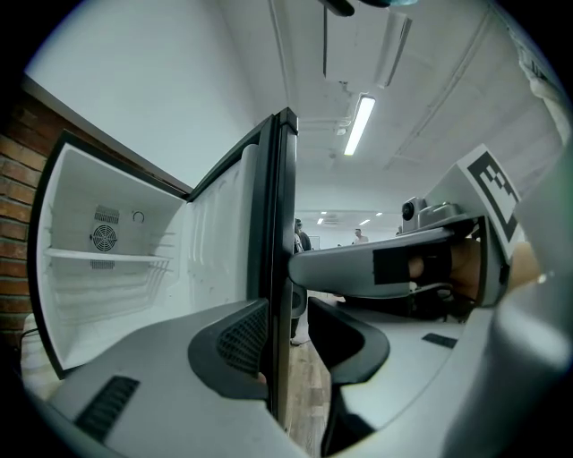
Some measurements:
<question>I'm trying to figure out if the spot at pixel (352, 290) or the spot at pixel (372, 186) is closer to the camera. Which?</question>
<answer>the spot at pixel (352, 290)</answer>
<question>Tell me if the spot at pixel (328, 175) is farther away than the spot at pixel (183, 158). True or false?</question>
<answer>true</answer>
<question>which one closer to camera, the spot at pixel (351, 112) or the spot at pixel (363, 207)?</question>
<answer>the spot at pixel (351, 112)</answer>
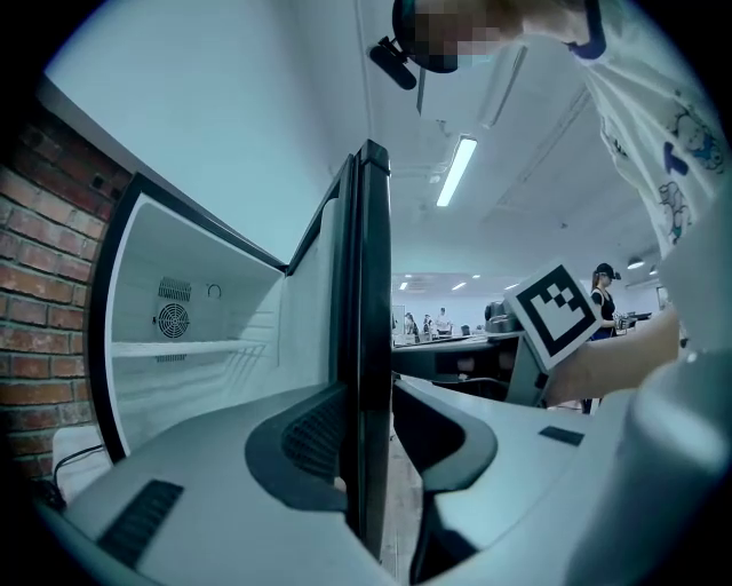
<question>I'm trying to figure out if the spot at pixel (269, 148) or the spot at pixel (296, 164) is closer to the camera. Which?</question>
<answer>the spot at pixel (269, 148)</answer>
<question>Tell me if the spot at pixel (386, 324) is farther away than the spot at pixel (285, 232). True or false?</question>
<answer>false</answer>
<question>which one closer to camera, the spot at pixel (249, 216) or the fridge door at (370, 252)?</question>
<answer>the fridge door at (370, 252)</answer>
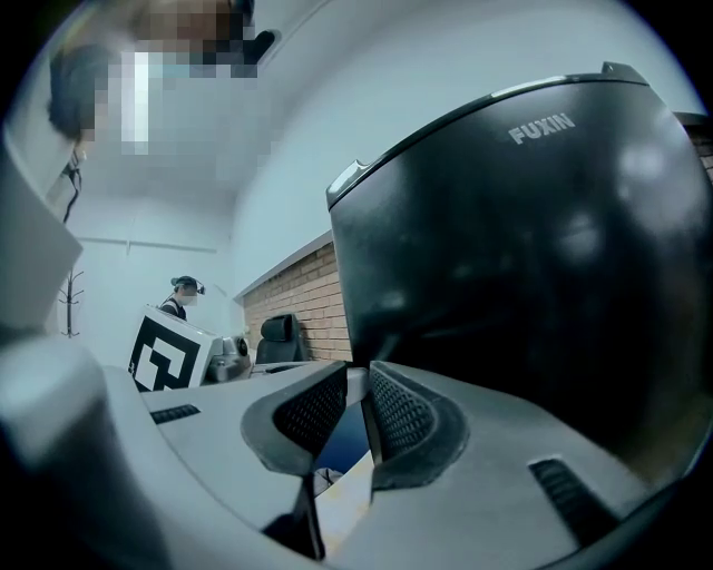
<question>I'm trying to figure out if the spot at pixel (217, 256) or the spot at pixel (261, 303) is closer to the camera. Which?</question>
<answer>the spot at pixel (261, 303)</answer>
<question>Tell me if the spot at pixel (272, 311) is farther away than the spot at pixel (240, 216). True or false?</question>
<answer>false</answer>
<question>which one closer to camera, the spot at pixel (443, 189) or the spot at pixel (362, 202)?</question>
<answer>the spot at pixel (443, 189)</answer>
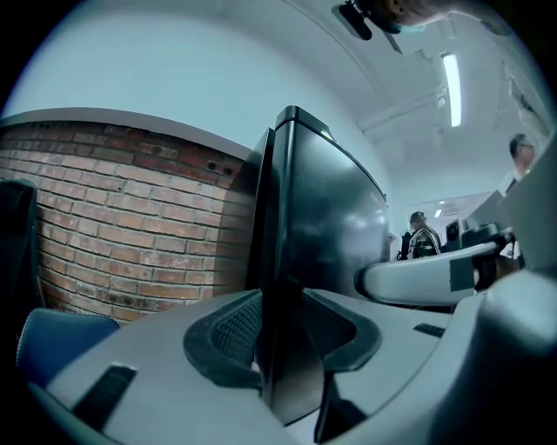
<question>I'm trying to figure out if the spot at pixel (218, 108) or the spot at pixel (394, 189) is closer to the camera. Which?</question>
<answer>the spot at pixel (218, 108)</answer>
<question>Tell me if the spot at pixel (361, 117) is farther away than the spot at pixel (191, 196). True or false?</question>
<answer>true</answer>
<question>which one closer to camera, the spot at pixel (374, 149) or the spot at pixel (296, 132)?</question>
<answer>the spot at pixel (296, 132)</answer>
